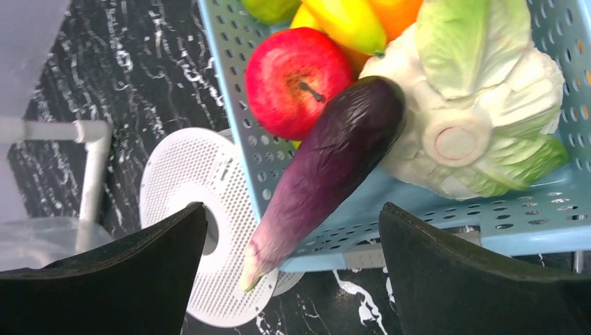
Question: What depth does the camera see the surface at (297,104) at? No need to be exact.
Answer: 194 millimetres

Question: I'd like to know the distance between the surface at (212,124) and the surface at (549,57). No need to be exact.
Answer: 312 millimetres

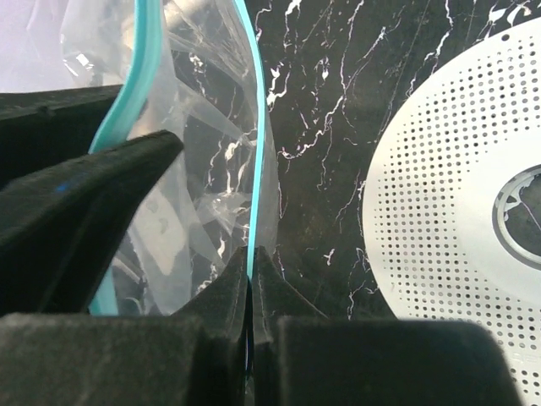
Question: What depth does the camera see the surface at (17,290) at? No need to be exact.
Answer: 95 millimetres

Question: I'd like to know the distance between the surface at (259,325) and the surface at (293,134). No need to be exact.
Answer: 295 millimetres

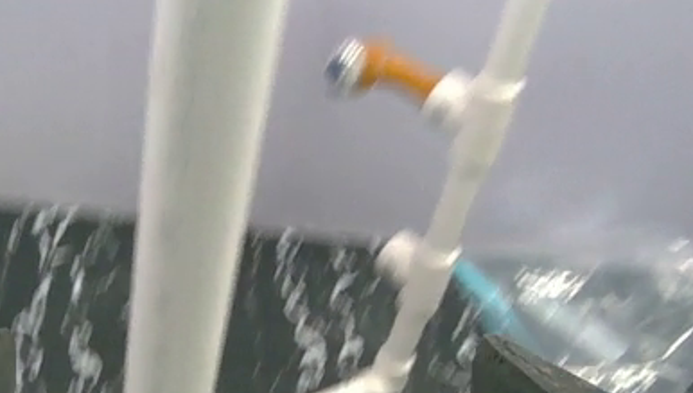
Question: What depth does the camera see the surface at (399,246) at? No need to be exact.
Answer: 662 millimetres

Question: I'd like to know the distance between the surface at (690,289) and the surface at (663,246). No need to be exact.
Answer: 60 millimetres

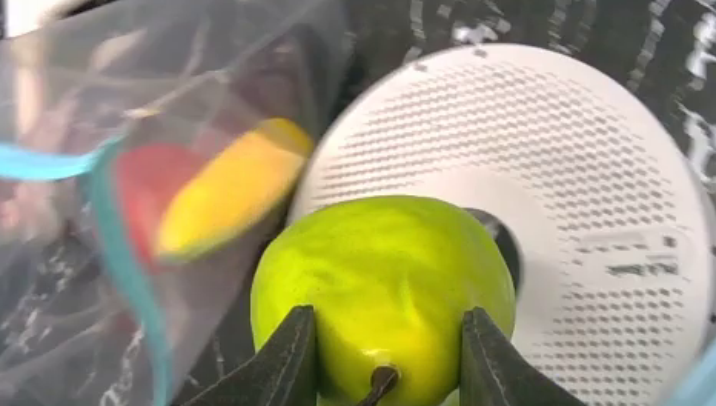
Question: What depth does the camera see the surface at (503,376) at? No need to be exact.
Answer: 99 millimetres

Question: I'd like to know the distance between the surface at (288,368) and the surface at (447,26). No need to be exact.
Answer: 244 millimetres

